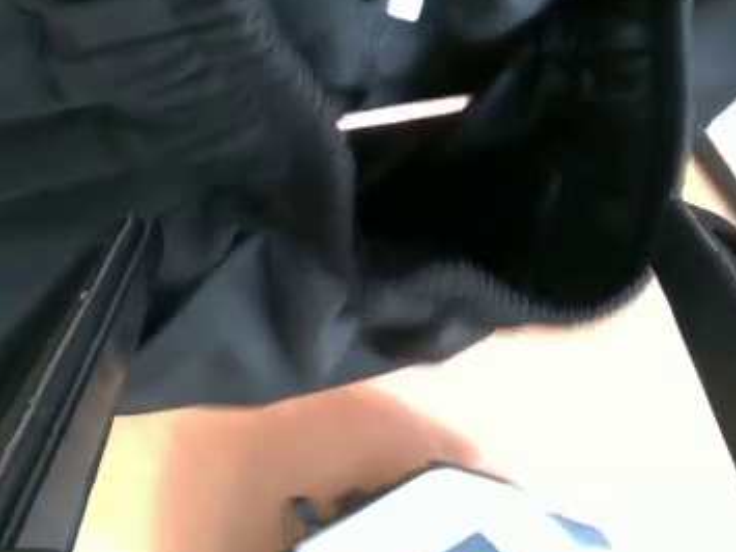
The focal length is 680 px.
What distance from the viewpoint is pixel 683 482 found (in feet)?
3.973

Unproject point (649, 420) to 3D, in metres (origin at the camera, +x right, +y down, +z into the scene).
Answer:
(0.521, 0.264, 1.244)

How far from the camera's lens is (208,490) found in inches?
43.82

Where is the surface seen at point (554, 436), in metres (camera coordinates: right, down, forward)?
(0.335, 0.286, 1.210)

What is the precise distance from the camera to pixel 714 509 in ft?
3.940

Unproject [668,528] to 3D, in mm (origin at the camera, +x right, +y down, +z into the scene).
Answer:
(526, 440, 1181)

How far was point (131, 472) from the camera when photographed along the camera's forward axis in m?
1.108

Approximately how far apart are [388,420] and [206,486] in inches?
12.90

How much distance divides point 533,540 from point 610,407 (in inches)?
17.01

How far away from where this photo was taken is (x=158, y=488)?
110.5 centimetres

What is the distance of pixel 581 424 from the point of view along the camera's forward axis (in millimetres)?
1226

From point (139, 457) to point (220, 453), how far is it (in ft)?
0.438

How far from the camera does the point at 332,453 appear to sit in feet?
3.785

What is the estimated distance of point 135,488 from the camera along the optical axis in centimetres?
110.1

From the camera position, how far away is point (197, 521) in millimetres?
1096
